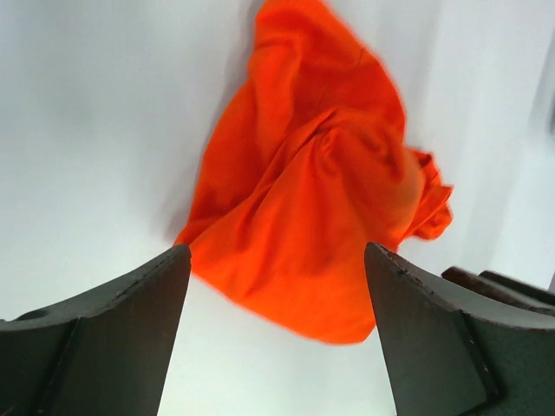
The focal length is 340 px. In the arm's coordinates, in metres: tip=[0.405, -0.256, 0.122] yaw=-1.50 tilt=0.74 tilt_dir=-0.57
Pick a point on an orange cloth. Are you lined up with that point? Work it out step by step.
Orange cloth: at (310, 177)
Going straight down, the gripper lands at: (208, 196)
Error right in the image ≈ 0.061 m
Error up in the image ≈ 0.013 m
Image right, in the arm's axes = (cos(yaw), sin(yaw)) = (cos(-1.50), sin(-1.50)) = (0.071, -0.997)
Image up, in the arm's axes = (-sin(yaw), cos(yaw)) = (0.997, 0.071)
Move = error right × image right + error up × image up = 0.061 × (0.071, -0.997) + 0.013 × (0.997, 0.071) = (0.017, -0.060) m
Goal = tip + move = (0.405, -0.256) + (0.017, -0.060) = (0.422, -0.316) m
Length of the move = √(0.017² + (-0.060)²) = 0.062 m
Lined up (within 0.02 m)? 0.062 ≥ 0.02, so no
